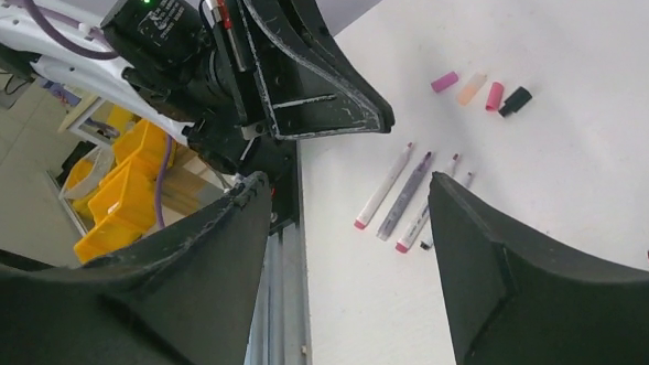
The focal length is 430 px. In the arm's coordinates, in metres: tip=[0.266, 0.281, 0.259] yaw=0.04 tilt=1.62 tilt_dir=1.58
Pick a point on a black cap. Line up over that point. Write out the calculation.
Black cap: at (520, 98)
Going straight down, the gripper lands at: (566, 346)
Gap right in the image ≈ 0.030 m, after correcting for the viewing angle (in raw pixels, the point is left of the landing spot)
Gap up in the image ≈ 0.217 m
Image right, in the arm's axes = (cos(yaw), sin(yaw)) = (cos(0.04), sin(0.04)) = (0.999, 0.040)
Image up, in the arm's axes = (-sin(yaw), cos(yaw)) = (-0.040, 0.999)
Move = gap right × image right + gap up × image up = 0.030 × (0.999, 0.040) + 0.217 × (-0.040, 0.999) = (0.021, 0.218) m
Target = tip + move = (0.266, 0.281) + (0.021, 0.218) = (0.287, 0.499) m
Distance to move = √(0.021² + 0.218²) = 0.219 m
Lined up before the move (within 0.02 m)? 0.219 ≥ 0.02, so no
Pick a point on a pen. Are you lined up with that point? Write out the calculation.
Pen: at (412, 184)
Going straight down, the gripper lands at: (566, 346)
Gap right in the image ≈ -0.099 m
Gap up in the image ≈ 0.172 m
Image right, in the arm's axes = (cos(yaw), sin(yaw)) = (cos(0.04), sin(0.04)) = (0.999, 0.040)
Image up, in the arm's axes = (-sin(yaw), cos(yaw)) = (-0.040, 0.999)
Move = gap right × image right + gap up × image up = -0.099 × (0.999, 0.040) + 0.172 × (-0.040, 0.999) = (-0.106, 0.168) m
Target = tip + move = (0.266, 0.281) + (-0.106, 0.168) = (0.160, 0.449) m
Distance to move = √((-0.106)² + 0.168²) = 0.199 m
Lined up (within 0.02 m)? 0.199 ≥ 0.02, so no
